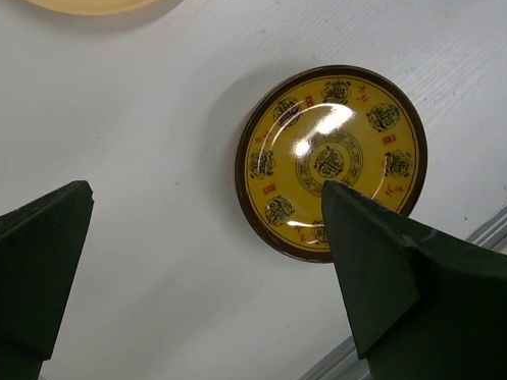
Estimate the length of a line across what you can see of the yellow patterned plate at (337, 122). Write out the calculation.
Actual span ≈ 14.8 cm
Opposite edges: (243, 210), (413, 107)
Span in pixels = √((413 - 243)² + (210 - 107)²) = 199 px
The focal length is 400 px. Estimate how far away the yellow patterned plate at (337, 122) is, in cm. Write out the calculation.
Depth = focal length · actual span / span in pixels = 400 · 14.8 / 199 = 29.7 cm
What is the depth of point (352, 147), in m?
0.310
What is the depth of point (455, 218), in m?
0.349
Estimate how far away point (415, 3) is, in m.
0.317
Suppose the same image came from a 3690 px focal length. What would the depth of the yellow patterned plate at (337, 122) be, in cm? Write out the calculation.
Depth = focal length · actual span / span in pixels = 3690 · 14.8 / 199 = 274.4 cm
